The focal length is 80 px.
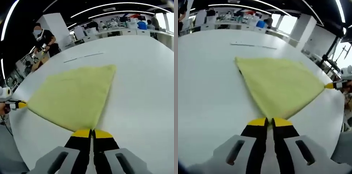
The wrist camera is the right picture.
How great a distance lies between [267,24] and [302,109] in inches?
168.49

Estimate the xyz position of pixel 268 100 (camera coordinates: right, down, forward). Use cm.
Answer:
(0.7, 2.8, 15.2)

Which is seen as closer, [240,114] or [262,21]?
[240,114]

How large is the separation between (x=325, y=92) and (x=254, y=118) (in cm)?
33.9

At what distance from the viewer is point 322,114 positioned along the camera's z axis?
0.178 meters

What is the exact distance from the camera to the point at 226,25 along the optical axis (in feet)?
9.661

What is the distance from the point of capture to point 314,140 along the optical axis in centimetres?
11.7

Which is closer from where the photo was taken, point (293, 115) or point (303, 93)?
point (293, 115)

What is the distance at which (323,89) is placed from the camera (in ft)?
0.941

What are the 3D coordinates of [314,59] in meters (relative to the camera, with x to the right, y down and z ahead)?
(1.484, -0.836, 1.868)

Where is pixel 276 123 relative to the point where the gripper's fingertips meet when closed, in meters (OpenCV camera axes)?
(0.011, 0.000, -0.033)

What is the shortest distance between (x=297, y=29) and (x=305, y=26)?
501 millimetres

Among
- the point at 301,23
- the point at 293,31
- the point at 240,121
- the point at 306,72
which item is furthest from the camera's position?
the point at 293,31

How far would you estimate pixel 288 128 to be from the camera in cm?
8.0

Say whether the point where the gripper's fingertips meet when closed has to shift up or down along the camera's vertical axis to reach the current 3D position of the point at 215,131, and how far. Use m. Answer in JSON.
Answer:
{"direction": "down", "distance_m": 0.021}

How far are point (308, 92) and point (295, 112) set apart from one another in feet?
0.334

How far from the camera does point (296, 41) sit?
3.041 metres

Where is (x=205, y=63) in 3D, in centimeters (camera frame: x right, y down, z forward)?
(-18.1, -6.9, 17.4)

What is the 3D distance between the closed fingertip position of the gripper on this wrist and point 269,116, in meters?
0.006

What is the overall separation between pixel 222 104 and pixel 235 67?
0.121 meters

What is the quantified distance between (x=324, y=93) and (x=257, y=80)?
0.309 m

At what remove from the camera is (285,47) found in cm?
61.3

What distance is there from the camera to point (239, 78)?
17.8 centimetres

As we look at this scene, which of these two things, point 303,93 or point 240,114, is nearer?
point 240,114

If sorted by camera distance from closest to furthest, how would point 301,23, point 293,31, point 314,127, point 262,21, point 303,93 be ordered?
1. point 314,127
2. point 303,93
3. point 262,21
4. point 301,23
5. point 293,31

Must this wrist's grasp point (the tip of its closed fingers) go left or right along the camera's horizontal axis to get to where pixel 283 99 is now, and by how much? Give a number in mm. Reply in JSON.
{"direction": "right", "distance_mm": 36}

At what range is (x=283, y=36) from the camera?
2.430 meters
